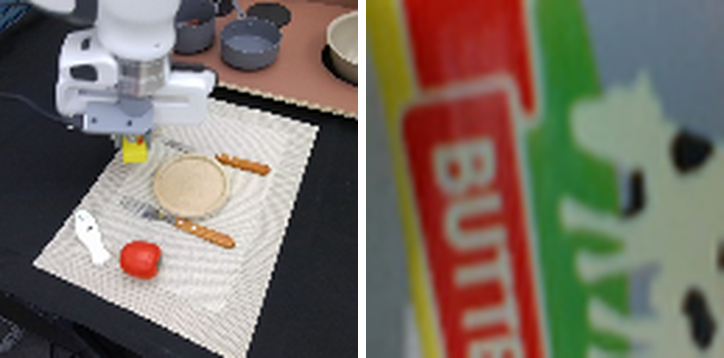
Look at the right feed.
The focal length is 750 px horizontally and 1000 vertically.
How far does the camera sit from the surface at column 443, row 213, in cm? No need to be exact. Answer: 7
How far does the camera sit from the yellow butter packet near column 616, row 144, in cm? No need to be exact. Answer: 7
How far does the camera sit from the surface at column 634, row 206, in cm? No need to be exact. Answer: 7
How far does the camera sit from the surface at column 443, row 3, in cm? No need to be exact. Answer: 6
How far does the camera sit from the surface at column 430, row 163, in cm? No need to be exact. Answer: 7
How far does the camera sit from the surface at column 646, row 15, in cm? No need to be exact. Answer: 6
